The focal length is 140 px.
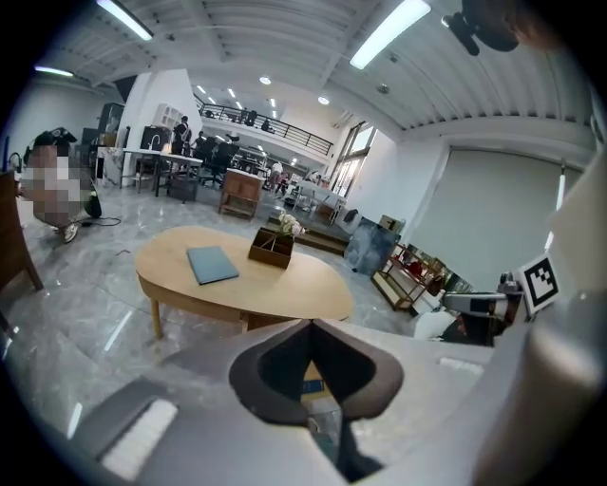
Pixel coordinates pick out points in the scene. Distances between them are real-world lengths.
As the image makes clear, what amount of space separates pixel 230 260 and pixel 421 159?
2910 millimetres

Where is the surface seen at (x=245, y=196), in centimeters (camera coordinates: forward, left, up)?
(218.1, 93.7, 74.9)

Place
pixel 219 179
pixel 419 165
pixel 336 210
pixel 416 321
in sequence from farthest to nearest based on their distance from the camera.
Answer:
1. pixel 336 210
2. pixel 219 179
3. pixel 419 165
4. pixel 416 321

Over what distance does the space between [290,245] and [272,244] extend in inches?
3.61

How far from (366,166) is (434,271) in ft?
9.923

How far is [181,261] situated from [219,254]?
15.5cm

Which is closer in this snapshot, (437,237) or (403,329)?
(403,329)

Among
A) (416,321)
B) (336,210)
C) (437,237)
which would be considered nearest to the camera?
(416,321)

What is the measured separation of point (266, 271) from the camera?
0.603 m

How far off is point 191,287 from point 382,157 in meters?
3.763

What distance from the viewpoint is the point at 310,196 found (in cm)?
339.7

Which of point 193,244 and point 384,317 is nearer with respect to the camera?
point 193,244

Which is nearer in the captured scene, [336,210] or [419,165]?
[419,165]

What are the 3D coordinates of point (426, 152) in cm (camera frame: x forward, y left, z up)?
(164.8, -197.7, 148.5)

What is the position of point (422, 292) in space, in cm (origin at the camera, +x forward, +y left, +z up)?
(136.2, -142.1, -59.2)

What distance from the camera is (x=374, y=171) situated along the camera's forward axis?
2.883 meters

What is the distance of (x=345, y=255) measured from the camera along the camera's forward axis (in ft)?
7.762

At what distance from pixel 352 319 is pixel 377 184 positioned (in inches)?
107.57

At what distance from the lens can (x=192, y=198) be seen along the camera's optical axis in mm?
2252

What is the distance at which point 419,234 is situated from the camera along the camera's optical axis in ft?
5.934

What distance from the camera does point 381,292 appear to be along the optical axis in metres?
1.715

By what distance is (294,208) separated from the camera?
139.21 inches

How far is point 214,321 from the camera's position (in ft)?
2.261
